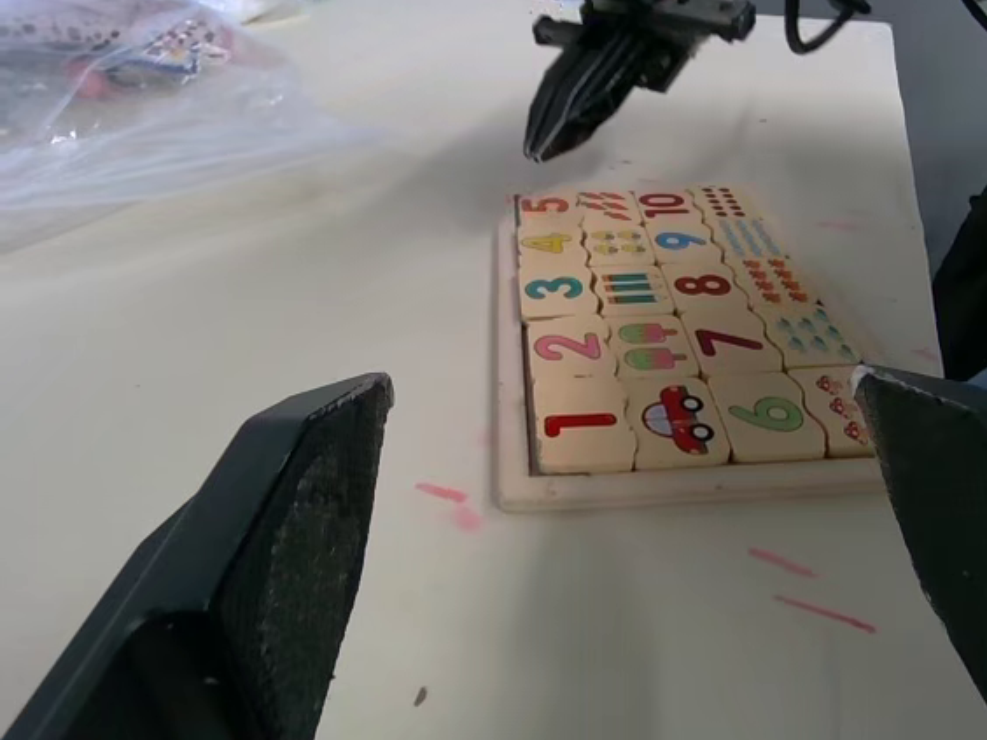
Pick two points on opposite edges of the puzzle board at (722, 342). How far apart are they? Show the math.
True size ≈ 12.8 cm
Opposite edges: (497, 354), (857, 335)
Size in pixels = √((857 - 497)² + (354 - 335)²) = 361 px
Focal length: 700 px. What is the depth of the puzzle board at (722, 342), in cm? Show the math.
Distance = focal length · true size / size in pixels = 700 · 12.8 / 361 = 24.8 cm
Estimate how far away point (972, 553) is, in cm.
7.5
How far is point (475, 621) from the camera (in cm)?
15.5
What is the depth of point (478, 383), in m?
0.224
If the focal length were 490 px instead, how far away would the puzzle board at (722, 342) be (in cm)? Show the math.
Distance = focal length · true size / size in pixels = 490 · 12.8 / 361 = 17.4 cm
